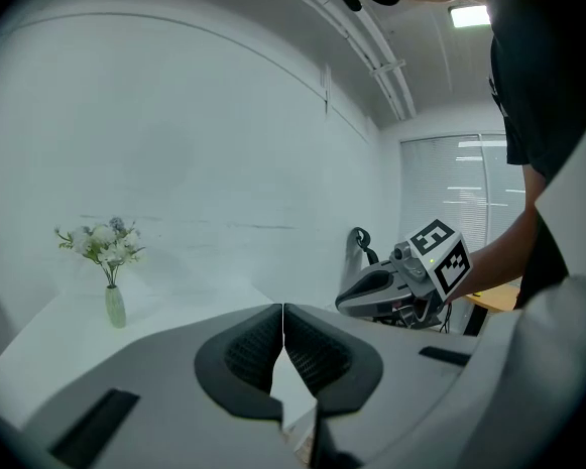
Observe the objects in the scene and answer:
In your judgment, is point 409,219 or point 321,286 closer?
point 321,286

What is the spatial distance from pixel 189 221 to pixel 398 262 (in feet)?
2.45

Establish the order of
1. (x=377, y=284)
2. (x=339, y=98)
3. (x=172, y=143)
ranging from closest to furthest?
(x=377, y=284)
(x=172, y=143)
(x=339, y=98)

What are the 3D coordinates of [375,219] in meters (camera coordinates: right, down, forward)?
(1.196, -0.215, 2.060)

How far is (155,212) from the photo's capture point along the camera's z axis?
0.50 metres

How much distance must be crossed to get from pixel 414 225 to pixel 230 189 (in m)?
2.35

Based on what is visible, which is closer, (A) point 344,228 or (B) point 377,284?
(B) point 377,284

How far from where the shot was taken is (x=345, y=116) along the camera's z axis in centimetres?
140.0

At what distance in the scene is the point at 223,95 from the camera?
1.978 ft

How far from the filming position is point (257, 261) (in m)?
0.86

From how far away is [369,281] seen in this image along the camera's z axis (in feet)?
0.75

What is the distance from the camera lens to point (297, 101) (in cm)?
94.7

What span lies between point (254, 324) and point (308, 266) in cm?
111.5

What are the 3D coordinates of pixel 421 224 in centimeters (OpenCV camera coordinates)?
(179.8, -13.4, 179.6)

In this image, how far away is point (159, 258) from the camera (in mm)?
521

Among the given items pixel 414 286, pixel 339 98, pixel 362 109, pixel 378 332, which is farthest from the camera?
pixel 362 109

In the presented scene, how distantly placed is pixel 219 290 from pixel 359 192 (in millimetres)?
1678

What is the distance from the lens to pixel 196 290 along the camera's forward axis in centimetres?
63.5

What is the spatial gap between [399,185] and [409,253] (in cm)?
241.9

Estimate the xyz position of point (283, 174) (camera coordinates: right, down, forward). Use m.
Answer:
(-0.056, -0.382, 0.934)

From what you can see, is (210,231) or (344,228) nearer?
(210,231)

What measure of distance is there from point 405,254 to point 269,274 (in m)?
0.83

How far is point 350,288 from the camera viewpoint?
8.86 inches
